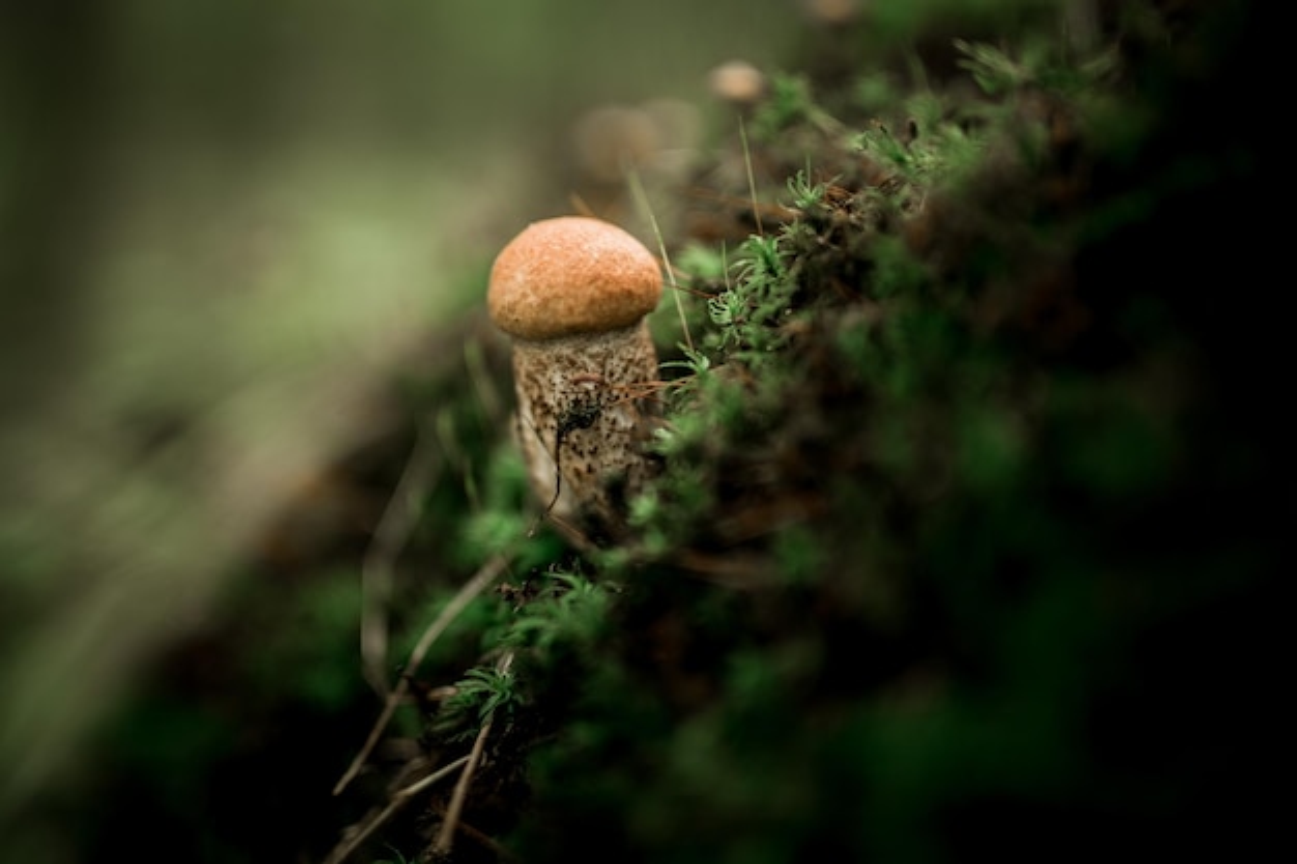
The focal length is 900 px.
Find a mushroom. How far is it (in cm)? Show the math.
Position in the image: (579, 361)
Edges: (566, 216), (595, 523)
Apparent size = sqrt((595 - 566)^2 + (523 - 216)^2) = 308 px
Real size: about 7.2 cm
Distance from the camera = focal length * real size / apparent size = 900 * 7.2 / 308 = 21.0 cm
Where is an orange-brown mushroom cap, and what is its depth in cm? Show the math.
Position in the image: (572, 280)
Edges: (487, 289), (659, 270)
Apparent size = sqrt((659 - 487)^2 + (289 - 270)^2) = 173 px
Real size: about 3.9 cm
Distance from the camera = focal length * real size / apparent size = 900 * 3.9 / 173 = 20.3 cm
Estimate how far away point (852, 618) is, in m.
0.126
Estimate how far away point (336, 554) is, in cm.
30.3
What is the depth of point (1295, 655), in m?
0.109
